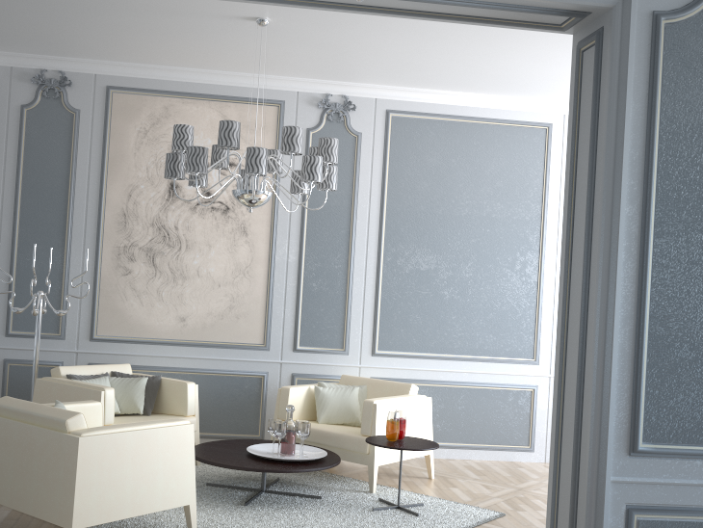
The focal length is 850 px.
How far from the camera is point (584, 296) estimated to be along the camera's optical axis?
288 cm

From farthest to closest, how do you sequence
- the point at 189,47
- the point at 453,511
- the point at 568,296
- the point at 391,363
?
the point at 391,363 → the point at 189,47 → the point at 453,511 → the point at 568,296

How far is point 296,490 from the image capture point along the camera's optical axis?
5043mm

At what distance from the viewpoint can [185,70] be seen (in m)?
6.13

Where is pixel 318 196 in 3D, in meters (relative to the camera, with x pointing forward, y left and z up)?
(6.33, 0.25, 0.50)

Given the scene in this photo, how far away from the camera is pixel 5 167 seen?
19.6 ft

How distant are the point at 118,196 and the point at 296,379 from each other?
185cm

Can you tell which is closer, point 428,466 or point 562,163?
point 428,466

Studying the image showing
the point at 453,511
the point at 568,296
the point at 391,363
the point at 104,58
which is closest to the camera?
the point at 568,296

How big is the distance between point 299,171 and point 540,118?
2328 mm

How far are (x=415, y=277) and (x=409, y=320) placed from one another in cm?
32

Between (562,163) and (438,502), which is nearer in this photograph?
(438,502)

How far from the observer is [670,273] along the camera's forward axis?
2.84m

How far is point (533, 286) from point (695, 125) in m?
3.79

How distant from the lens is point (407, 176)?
21.1 feet

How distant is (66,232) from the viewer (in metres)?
6.01

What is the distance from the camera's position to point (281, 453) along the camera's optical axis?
4.91m

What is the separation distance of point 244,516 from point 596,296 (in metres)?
2.39

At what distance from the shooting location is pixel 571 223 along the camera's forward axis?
303 centimetres

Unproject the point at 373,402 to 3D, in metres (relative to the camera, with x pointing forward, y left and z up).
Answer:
(5.20, -0.13, -0.84)

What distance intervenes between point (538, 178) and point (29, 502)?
4.44 m

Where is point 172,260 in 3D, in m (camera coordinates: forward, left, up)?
(6.14, 1.30, 0.02)

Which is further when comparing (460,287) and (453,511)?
(460,287)
